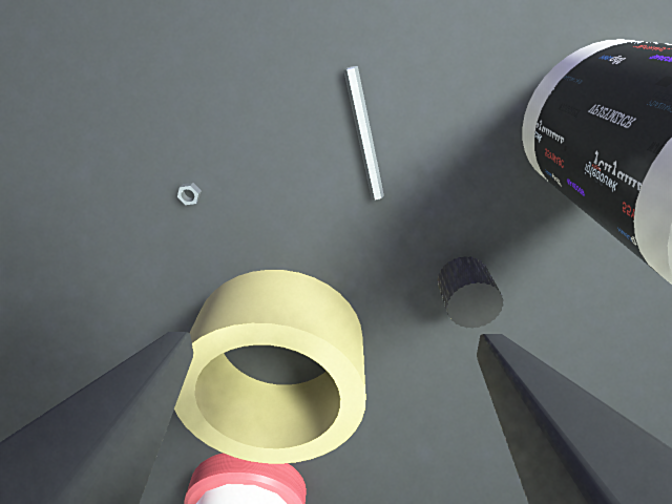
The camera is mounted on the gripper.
Prompt: Could you estimate how far pixel (126, 292) is from the camera? Round it.
Response: 26 cm.

Prompt: the nut at (185, 196) further than 50 cm from cam
(yes/no)
Response: No.

Prompt: Which is the more distant of pixel (350, 134) and pixel (512, 306)?
Response: Pixel (512, 306).

Prompt: Checking: how far is the cap at (469, 292) from my camera right now? Round it.
Response: 22 cm.

Prompt: Which is farther from the spot the photo was taken from, pixel (449, 425) or pixel (639, 272)?
Response: Pixel (449, 425).

Prompt: Estimate how far from the lens pixel (352, 439) is. Round it.
Response: 31 cm.

Prompt: Give the 3D distance separating pixel (126, 292) and the nut at (185, 196). Round it.
Response: 8 cm.

